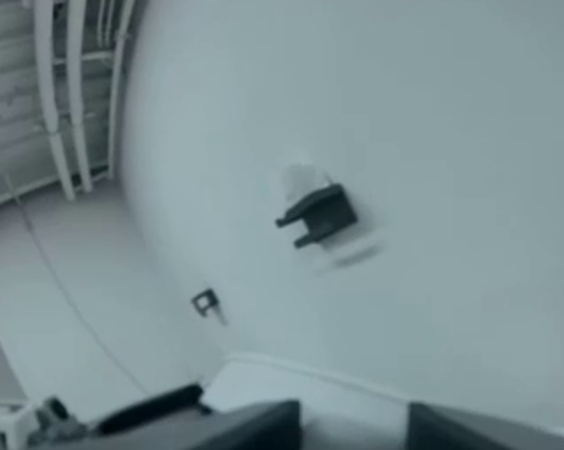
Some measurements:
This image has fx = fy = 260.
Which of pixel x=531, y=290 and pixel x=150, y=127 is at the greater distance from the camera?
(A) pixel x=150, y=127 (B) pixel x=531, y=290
A
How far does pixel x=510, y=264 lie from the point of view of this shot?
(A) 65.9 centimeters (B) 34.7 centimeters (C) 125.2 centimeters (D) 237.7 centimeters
B
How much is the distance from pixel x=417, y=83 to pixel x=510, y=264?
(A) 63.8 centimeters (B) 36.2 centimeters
B
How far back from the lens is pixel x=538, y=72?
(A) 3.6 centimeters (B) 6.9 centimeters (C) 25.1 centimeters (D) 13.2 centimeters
C
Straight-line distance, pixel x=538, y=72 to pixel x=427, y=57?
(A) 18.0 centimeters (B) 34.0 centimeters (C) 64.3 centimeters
A
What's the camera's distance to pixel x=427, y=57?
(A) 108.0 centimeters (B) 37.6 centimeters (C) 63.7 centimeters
B
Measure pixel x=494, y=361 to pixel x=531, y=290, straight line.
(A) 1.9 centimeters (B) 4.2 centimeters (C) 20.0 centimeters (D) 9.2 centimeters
C
